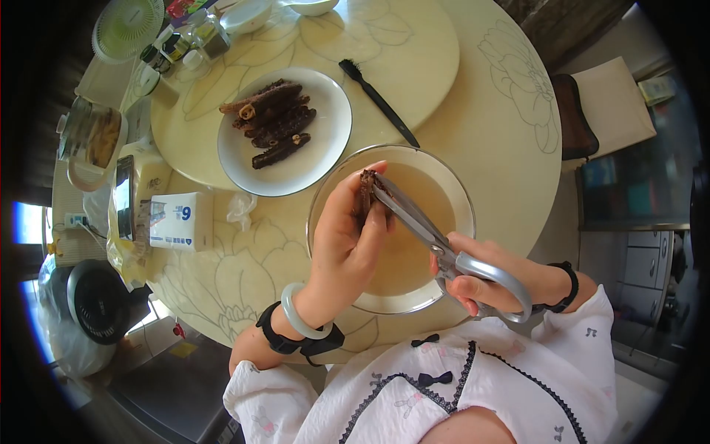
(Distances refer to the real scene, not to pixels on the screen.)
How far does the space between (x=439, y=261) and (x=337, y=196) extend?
0.11m

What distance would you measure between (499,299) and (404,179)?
19.2 cm

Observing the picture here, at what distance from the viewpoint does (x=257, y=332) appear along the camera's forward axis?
0.23 meters

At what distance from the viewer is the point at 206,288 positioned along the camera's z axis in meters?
0.33

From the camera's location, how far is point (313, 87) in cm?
27.5

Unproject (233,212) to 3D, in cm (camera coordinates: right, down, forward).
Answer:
(-20.4, -1.0, 31.5)

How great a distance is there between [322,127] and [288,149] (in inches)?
2.21

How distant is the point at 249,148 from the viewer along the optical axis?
283 mm

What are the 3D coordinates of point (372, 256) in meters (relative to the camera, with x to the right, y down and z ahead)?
(0.007, 0.031, 0.182)

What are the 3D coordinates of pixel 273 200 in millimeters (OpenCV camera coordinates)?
(-140, -28, 332)

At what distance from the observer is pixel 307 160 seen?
0.28 m

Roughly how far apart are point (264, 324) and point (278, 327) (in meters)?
0.02

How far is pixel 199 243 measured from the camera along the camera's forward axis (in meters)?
0.29

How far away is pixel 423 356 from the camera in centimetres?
24.3

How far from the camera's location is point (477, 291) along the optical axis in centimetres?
16.4

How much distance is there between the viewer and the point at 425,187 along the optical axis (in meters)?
0.30
